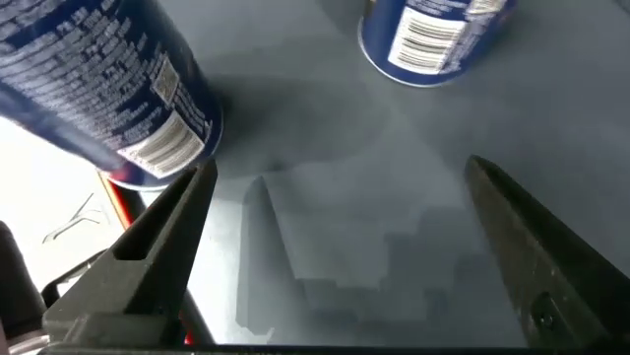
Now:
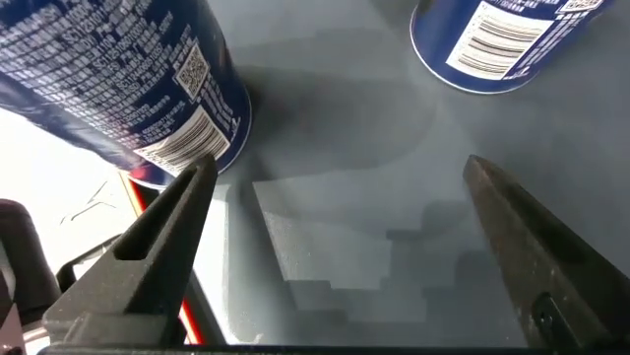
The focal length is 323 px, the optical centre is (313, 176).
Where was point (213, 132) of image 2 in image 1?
[187, 134]
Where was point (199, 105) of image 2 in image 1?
[173, 109]
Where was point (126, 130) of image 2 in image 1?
[110, 132]
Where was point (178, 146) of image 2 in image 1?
[157, 146]
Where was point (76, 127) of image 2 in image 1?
[64, 131]
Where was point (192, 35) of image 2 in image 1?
[162, 50]
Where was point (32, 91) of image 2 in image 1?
[30, 99]
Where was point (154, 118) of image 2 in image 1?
[134, 122]
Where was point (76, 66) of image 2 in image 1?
[68, 79]
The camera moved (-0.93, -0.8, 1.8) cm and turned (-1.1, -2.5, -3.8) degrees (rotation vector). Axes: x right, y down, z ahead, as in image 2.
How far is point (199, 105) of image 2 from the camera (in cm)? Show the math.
Match in image 1: (173, 109)
Lens distortion: small
With the camera's turn undone = (173, 109) rotated by (1.1, 2.5, 3.8) degrees = (194, 95)
Disparity in y = 95 − 105 = -10 px
Pixels from centre = 95 − 176 = -81 px
Depth = (focal length × move down − pixels from centre × move ahead) ÷ disparity = (323 × (-0.8) − (-81) × 1.8) ÷ (-10) = (-258.4 − (-145.8)) ÷ (-10) = -112.6 ÷ (-10) = 11.3 cm
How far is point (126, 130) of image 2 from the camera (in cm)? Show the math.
Match in image 1: (110, 132)
Lens distortion: small
With the camera's turn undone = (110, 132) rotated by (1.1, 2.5, 3.8) degrees = (132, 114)
Disparity in y = 114 − 130 = -16 px
Pixels from centre = 114 − 176 = -62 px
Depth = (focal length × move down − pixels from centre × move ahead) ÷ disparity = (323 × (-0.8) − (-62) × 1.8) ÷ (-16) = (-258.4 − (-111.6)) ÷ (-16) = -146.8 ÷ (-16) = 9.2 cm
